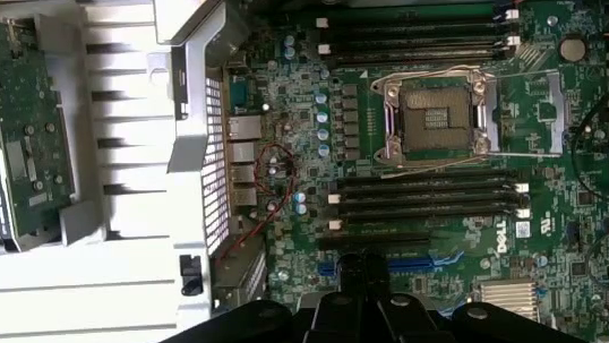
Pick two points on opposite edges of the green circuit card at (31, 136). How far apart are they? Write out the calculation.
True span ≈ 15.8 cm
Edges: (14, 25), (47, 241)
Apparent span = √((47 - 14)² + (241 - 25)²) = 219 px
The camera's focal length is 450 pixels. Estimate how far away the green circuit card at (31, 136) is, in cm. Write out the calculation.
Distance from the camera = focal length × true span / apparent span = 450 × 15.8 / 219 = 32.5 cm
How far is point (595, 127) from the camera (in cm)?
35.6
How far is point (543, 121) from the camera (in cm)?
35.9
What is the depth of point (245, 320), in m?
0.098
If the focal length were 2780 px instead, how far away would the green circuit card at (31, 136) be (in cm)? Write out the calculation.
Distance from the camera = focal length × true span / apparent span = 2780 × 15.8 / 219 = 200.6 cm
